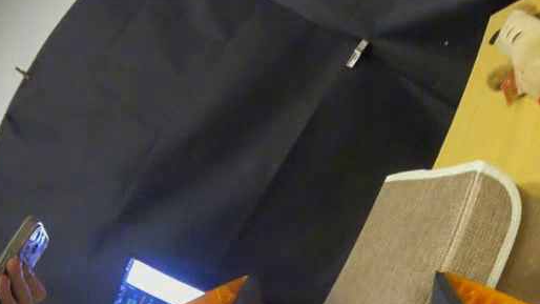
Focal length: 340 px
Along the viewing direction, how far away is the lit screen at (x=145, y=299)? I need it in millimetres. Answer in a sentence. The lit screen at (x=145, y=299) sits about 898mm away.
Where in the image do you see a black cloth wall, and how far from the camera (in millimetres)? (x=213, y=99), 1091mm
